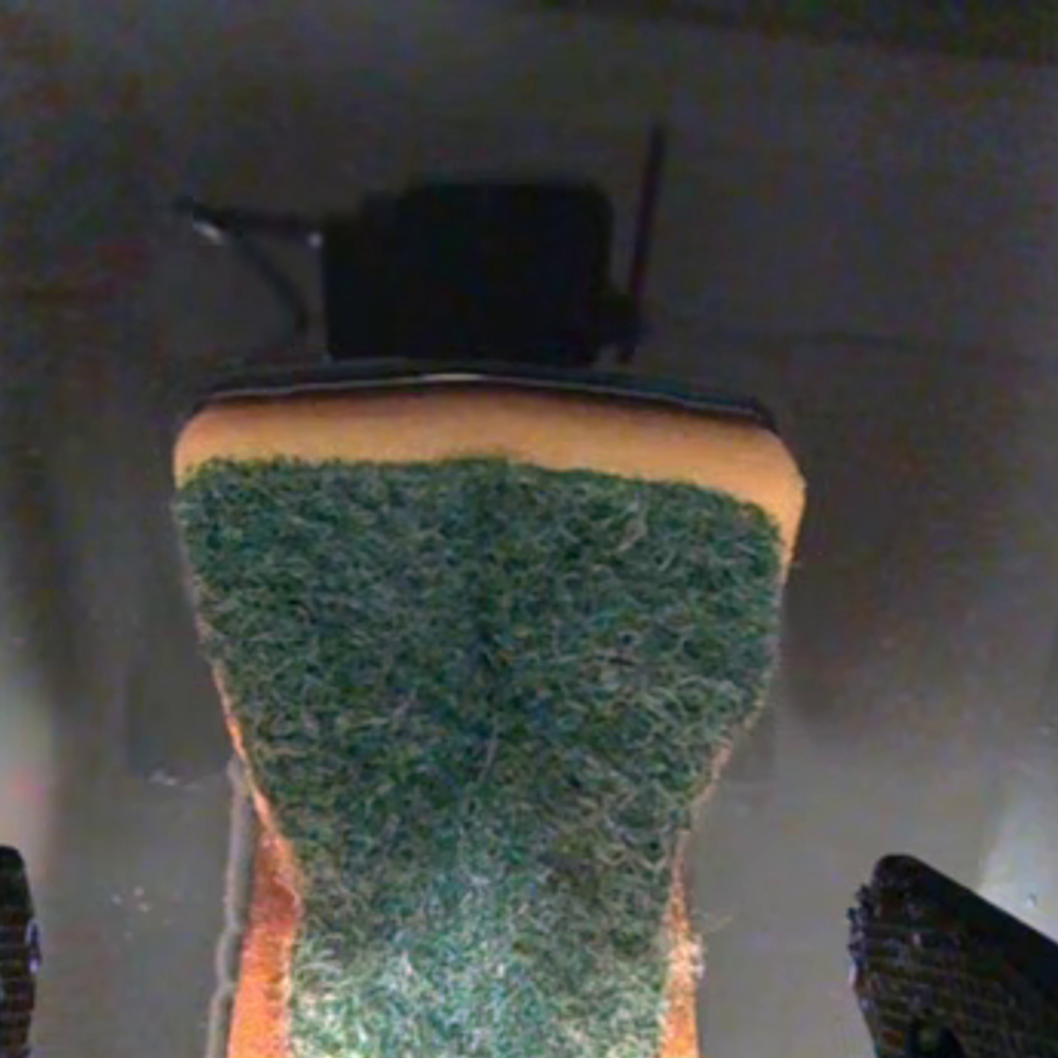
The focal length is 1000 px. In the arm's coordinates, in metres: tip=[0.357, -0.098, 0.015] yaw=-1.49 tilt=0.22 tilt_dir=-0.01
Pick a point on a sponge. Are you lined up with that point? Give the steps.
Sponge: at (489, 553)
Where the gripper would land: (434, 905)
Offset right in the image ≈ 0.005 m
Offset up in the image ≈ 0.037 m
Image right, in the arm's axes = (cos(yaw), sin(yaw)) = (cos(-1.49), sin(-1.49)) = (0.081, -0.997)
Image up, in the arm's axes = (-sin(yaw), cos(yaw)) = (0.997, 0.081)
Move = offset right * image right + offset up * image up = 0.005 * (0.081, -0.997) + 0.037 * (0.997, 0.081) = (0.037, -0.002) m
Goal = tip + move = (0.357, -0.098) + (0.037, -0.002) = (0.394, -0.100) m
Distance to move = sqrt(0.037^2 + (-0.002)^2) = 0.037 m
Lined up (within 0.02 m)? 0.037 >= 0.02, so no
